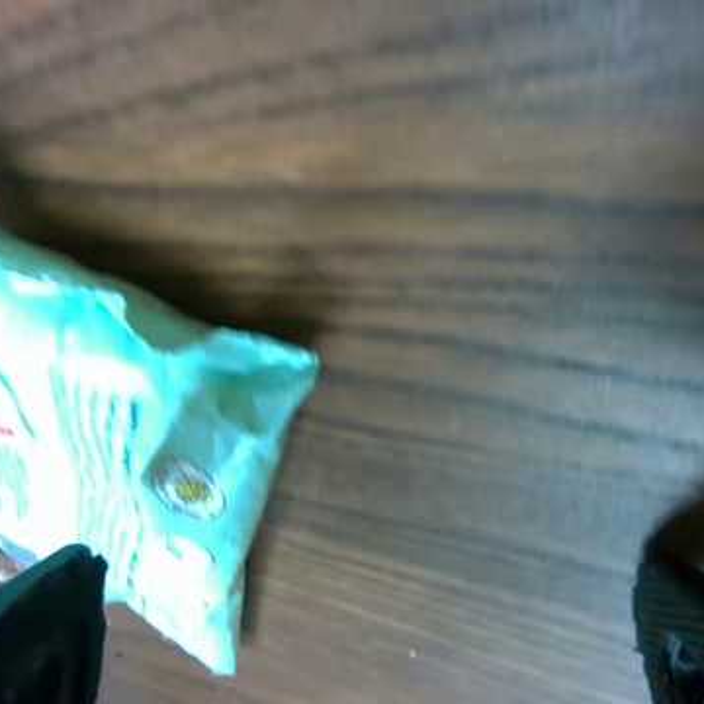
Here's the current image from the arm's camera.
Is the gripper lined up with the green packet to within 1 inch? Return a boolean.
false
